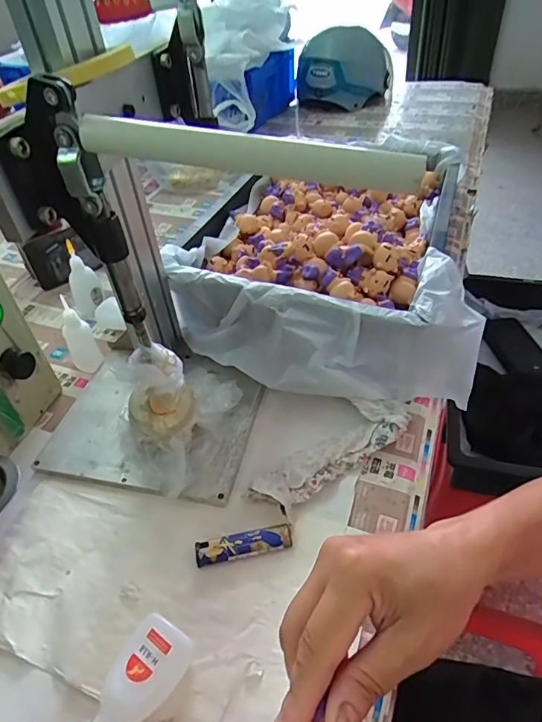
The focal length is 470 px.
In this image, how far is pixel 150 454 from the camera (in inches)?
17.72

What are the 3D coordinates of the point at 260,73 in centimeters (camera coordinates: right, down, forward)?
(-2.2, -64.3, 104.2)

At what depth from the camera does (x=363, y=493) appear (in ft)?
1.41

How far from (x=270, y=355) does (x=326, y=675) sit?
313 mm

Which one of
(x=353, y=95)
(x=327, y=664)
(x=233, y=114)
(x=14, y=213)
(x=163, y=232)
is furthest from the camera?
(x=353, y=95)

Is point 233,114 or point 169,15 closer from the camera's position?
point 169,15

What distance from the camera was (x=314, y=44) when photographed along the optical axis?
1.15 meters

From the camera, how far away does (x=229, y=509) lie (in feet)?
1.39

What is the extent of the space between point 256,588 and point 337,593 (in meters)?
0.16

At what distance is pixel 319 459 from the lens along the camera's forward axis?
0.45m

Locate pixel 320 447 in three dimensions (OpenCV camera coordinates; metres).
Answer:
(0.049, 0.085, 0.457)

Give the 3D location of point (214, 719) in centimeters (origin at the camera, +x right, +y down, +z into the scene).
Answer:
(-3.8, 24.2, 31.5)

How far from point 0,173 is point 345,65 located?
3.708 feet

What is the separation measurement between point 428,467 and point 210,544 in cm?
22.1

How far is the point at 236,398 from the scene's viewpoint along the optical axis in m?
0.49

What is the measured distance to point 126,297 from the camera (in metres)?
0.35

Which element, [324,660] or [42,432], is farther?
[42,432]

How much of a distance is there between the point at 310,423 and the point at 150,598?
21.8 cm

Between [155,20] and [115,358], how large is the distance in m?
0.35

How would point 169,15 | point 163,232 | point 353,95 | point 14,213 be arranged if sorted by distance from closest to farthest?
point 14,213
point 169,15
point 163,232
point 353,95

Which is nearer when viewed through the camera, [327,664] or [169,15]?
[327,664]

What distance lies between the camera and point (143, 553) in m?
0.40

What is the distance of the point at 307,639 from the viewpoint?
0.23 meters
